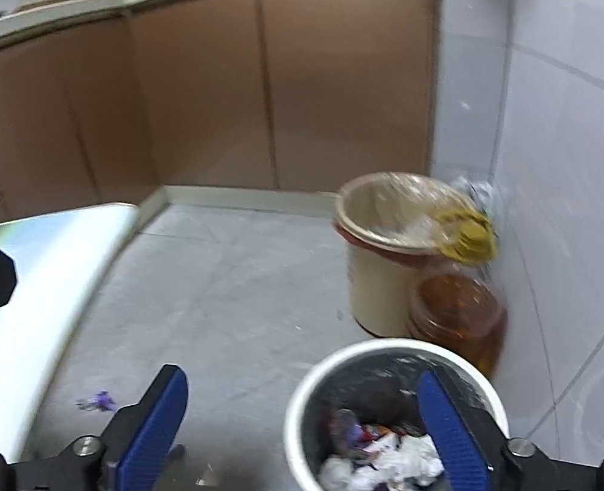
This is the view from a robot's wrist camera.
depth order the spot at pixel (545, 291) vs the spot at pixel (112, 448) - farther	the spot at pixel (545, 291)
the spot at pixel (208, 150) camera range	116.9 centimeters
measured depth of the spot at pixel (135, 313)	89.8 centimeters
viewer distance to the spot at pixel (339, 305)	88.7 centimeters
closer to viewer the spot at pixel (354, 5) vs the spot at pixel (135, 252)	the spot at pixel (354, 5)
direct distance the spot at pixel (545, 291)–the spot at pixel (135, 313)	90.8 centimeters
direct distance the spot at pixel (339, 305)–the spot at pixel (135, 252)	68.7 centimeters
